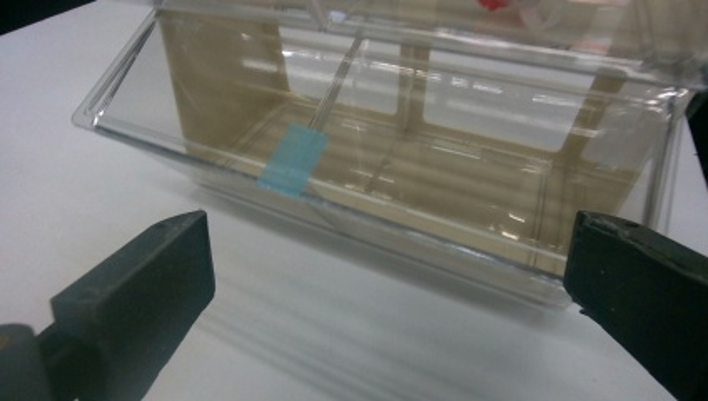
How much distance separates the camera from the point at column 620, row 45? Roughly is fine.
The point at column 620, row 45 sits about 137 millimetres away.
How much distance separates the camera from the point at column 32, row 32? Roughly is fine.
The point at column 32, row 32 sits about 528 millimetres away.
How much distance separates the camera from the point at column 359, row 174? Roughly is fine.
The point at column 359, row 174 sits about 270 millimetres away.
How much distance separates the camera from the point at column 132, row 79? Roughly is fine.
The point at column 132, row 79 sits about 207 millimetres away.
How much distance separates the camera from the point at column 486, row 141? Roughly is fine.
The point at column 486, row 141 sits about 283 millimetres away.
